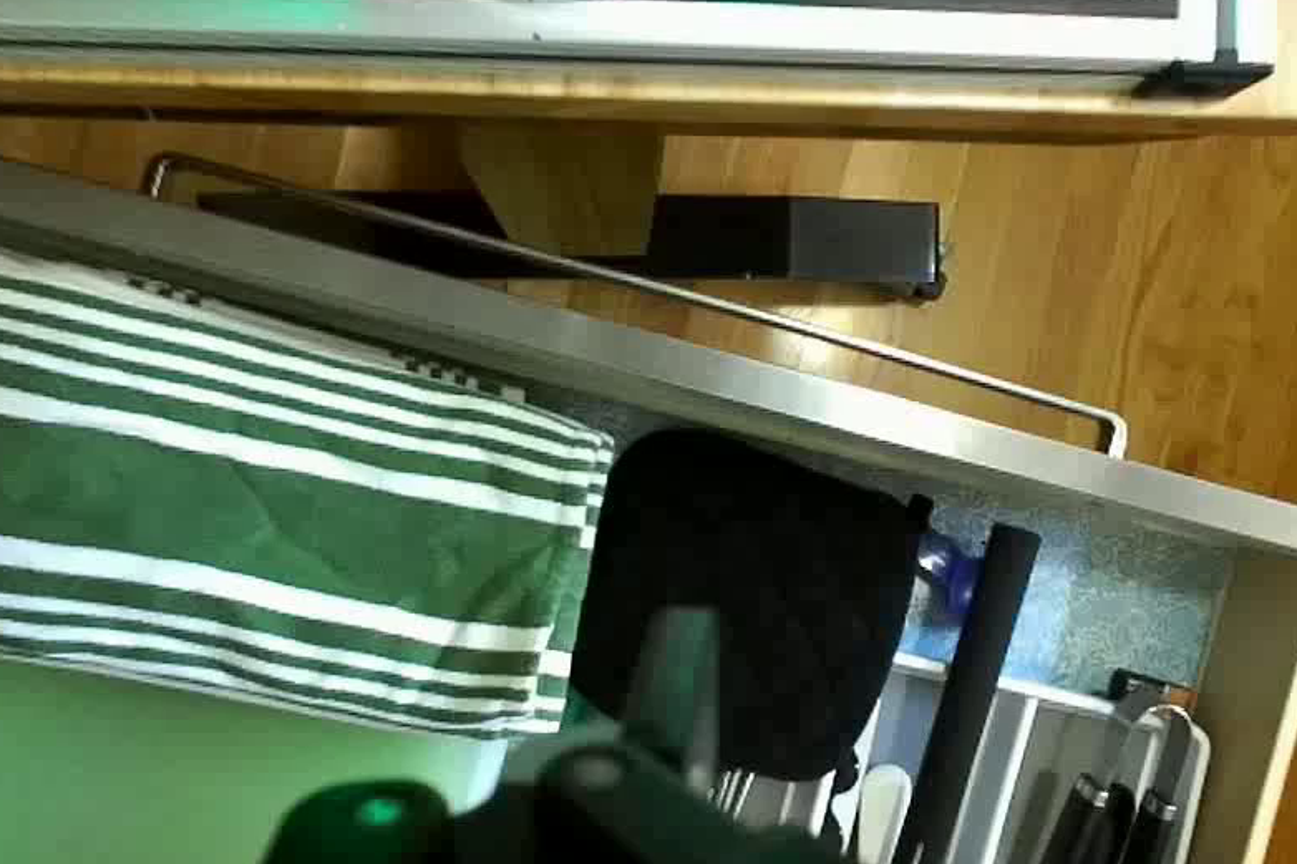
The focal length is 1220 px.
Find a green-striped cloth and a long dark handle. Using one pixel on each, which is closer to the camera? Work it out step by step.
Green-striped cloth: at (170, 493), depth ≈ 55.4 cm
Long dark handle: at (1009, 556), depth ≈ 67.2 cm
Compare the depths: 55.4 < 67.2
Closer: green-striped cloth
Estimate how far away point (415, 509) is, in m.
0.583
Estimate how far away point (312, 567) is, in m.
0.569
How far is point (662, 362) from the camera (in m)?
0.544
